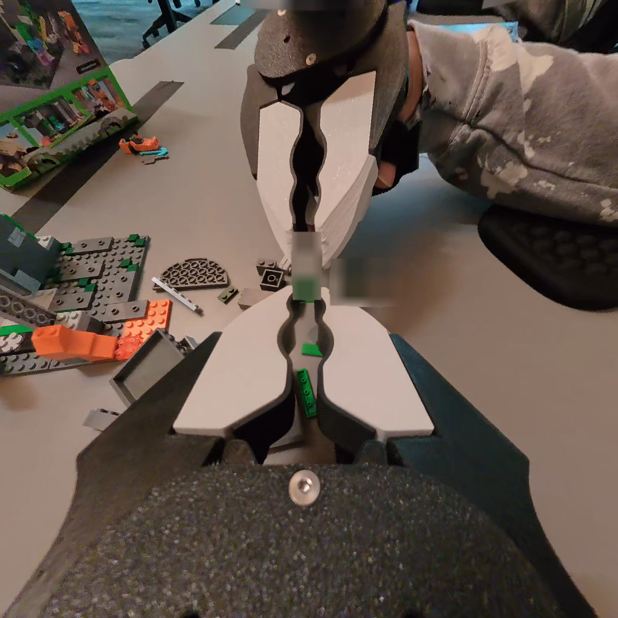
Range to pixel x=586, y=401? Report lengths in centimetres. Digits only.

16.7

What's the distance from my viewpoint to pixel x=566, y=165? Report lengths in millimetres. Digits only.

190

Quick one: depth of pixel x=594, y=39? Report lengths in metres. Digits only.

0.574

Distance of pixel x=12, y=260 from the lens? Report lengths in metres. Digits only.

0.204

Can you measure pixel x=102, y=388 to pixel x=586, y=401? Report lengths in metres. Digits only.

0.325

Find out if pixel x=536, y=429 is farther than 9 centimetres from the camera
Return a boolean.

true

